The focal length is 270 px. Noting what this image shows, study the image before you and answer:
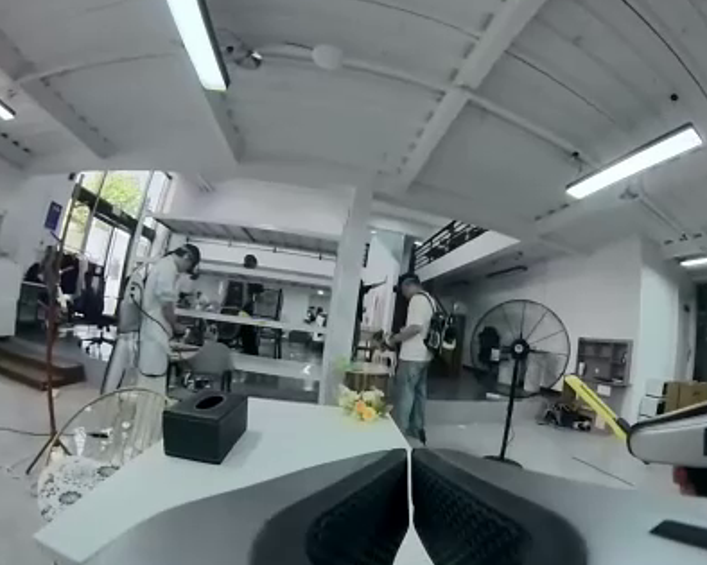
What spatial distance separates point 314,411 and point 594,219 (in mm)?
3965

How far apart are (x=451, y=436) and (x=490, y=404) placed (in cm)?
90.4

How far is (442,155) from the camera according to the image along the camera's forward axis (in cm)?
257.6

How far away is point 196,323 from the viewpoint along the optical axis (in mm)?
4720

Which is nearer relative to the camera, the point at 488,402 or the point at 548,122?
the point at 548,122

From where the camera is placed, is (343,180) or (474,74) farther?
(343,180)

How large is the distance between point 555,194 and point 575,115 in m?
1.278

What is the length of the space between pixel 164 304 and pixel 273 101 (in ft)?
6.162

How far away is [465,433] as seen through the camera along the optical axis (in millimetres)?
2629

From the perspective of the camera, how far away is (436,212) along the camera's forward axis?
3193 mm

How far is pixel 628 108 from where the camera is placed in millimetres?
1208

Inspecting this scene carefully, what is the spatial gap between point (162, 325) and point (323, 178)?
7.272 feet

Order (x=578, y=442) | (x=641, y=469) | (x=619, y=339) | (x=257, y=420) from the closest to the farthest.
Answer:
(x=257, y=420), (x=641, y=469), (x=578, y=442), (x=619, y=339)

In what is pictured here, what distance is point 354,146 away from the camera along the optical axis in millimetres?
2765

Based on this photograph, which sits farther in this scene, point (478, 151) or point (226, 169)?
point (226, 169)

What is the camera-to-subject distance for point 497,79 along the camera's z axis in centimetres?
153.1

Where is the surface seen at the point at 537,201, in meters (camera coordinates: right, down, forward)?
(2.212, -1.081, 2.843)

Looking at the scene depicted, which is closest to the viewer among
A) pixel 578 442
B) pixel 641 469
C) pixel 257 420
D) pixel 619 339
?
pixel 257 420

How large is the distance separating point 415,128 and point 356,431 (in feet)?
8.195

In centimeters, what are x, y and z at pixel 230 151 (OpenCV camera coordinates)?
(-132.6, -139.2, 277.6)

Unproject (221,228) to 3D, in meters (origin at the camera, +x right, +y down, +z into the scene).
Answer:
(-1.279, -0.532, 2.609)

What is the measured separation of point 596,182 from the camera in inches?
63.56

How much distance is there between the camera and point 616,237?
2867 mm
